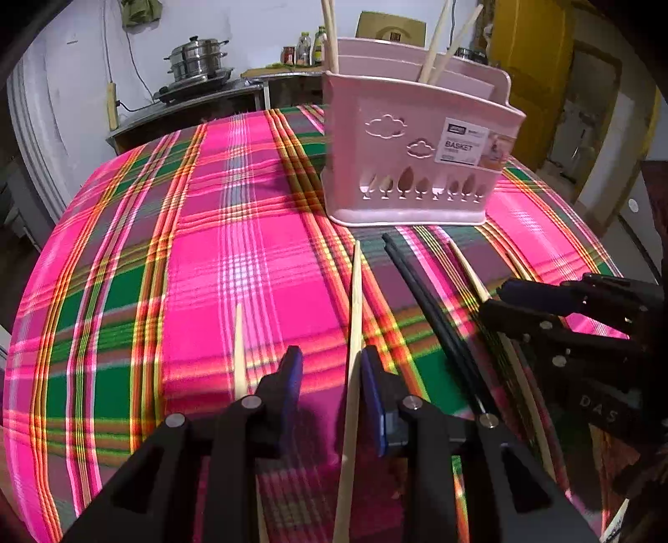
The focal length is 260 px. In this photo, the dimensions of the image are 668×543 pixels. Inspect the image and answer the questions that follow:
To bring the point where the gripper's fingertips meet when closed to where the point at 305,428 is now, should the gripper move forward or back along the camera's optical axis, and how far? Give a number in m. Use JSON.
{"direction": "back", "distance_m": 0.024}

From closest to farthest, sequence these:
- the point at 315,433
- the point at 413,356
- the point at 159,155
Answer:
the point at 315,433, the point at 413,356, the point at 159,155

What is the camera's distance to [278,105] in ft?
3.519

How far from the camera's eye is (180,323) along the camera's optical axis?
135 mm

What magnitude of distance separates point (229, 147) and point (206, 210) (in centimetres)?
14.8

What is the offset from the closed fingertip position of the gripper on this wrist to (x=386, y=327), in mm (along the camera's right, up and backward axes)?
(31, 13, -8)

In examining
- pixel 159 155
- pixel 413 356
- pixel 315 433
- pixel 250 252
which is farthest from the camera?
pixel 159 155

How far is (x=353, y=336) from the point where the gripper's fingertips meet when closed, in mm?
16

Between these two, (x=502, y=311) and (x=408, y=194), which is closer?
(x=502, y=311)

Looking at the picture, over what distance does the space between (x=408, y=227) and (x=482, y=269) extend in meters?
0.066

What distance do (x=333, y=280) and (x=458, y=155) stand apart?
125 mm

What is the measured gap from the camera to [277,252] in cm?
17.0

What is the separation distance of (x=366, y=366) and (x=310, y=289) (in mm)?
64

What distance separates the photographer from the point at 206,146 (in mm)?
298

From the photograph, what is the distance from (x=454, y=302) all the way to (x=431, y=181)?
88 millimetres

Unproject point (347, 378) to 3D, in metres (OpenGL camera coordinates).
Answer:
(0.008, -0.045, -0.121)

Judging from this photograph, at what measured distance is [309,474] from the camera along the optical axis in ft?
0.305

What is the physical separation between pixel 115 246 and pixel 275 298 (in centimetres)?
17.9

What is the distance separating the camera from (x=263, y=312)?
14.3 centimetres

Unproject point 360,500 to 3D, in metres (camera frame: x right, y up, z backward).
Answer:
(0.013, -0.095, -0.085)

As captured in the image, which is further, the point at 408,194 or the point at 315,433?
the point at 408,194

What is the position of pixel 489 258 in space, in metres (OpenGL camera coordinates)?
(0.125, 0.022, -0.173)

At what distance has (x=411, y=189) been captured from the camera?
6.74 inches

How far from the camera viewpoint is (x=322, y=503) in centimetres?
8.4

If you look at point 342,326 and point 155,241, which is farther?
point 155,241

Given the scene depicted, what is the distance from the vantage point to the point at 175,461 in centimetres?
4.8

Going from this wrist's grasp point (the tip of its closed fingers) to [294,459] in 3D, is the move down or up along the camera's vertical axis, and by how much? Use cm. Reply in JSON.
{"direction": "down", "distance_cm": 4.3}
